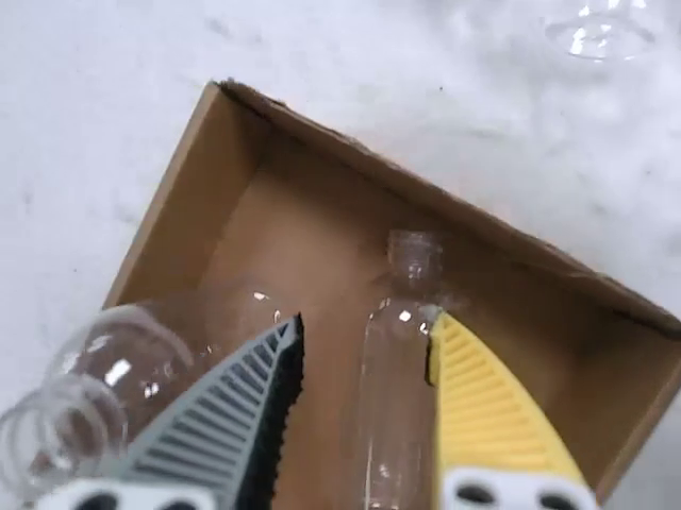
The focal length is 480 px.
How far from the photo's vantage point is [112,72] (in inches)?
8.12

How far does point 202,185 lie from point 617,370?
0.165 metres

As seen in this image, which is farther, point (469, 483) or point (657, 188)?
point (657, 188)

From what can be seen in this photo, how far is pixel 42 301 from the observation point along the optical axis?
22.4 cm

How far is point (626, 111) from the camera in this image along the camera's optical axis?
0.600ft

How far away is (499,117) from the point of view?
19.1 cm

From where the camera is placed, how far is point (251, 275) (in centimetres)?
21.3

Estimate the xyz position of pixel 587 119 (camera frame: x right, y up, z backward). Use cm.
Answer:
(9.4, 5.2, -18.5)

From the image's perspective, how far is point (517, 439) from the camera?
89mm

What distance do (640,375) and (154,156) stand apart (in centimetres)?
20.2

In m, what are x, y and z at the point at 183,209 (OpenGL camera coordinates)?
(-0.059, 0.017, -0.180)

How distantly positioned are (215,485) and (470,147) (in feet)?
0.521

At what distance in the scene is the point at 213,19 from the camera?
19.7 cm

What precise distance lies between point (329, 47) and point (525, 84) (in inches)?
3.02

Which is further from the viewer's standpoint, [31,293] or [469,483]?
[31,293]

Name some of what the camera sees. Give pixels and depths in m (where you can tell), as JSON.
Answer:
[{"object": "box", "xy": [171, 223], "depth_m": 0.178}, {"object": "clear bottle", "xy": [396, 405]}]

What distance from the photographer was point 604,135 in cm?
18.6
